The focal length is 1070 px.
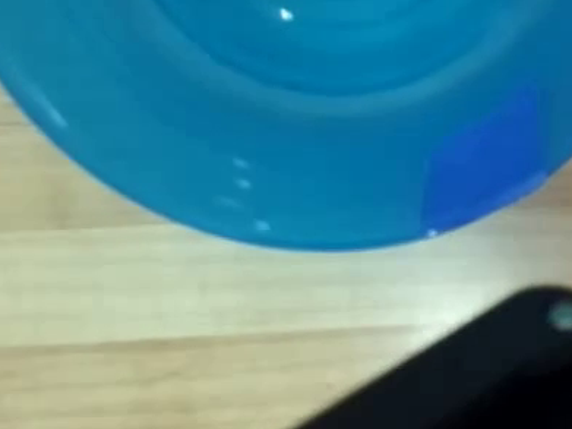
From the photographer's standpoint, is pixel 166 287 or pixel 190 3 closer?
pixel 190 3

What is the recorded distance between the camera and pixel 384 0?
0.718 feet

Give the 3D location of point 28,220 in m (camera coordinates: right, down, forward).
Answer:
(-0.052, 0.001, 0.244)

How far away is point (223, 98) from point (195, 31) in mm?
14

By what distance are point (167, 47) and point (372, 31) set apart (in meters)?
0.040

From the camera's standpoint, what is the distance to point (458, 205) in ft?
0.724

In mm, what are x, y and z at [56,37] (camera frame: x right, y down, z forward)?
(-43, -34, 220)

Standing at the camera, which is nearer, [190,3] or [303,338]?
[190,3]

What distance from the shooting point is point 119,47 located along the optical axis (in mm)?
221

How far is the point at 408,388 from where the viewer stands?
0.108m

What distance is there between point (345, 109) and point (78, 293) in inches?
2.79

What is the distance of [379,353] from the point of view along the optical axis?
0.247 meters

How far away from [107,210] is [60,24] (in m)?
0.042

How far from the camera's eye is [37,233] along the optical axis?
24.5 centimetres

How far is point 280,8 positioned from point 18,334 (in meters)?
0.092

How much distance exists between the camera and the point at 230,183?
0.734 ft

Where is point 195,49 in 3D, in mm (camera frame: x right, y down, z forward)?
(-18, -33, 223)

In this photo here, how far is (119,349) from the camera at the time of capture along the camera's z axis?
252 mm

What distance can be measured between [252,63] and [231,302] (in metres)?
0.054

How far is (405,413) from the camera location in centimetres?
10.3
